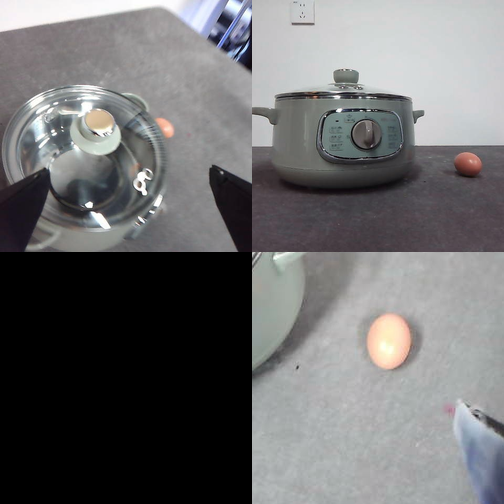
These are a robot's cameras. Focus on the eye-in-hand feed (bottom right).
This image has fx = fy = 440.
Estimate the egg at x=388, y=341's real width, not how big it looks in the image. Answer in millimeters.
45 millimeters, roughly.

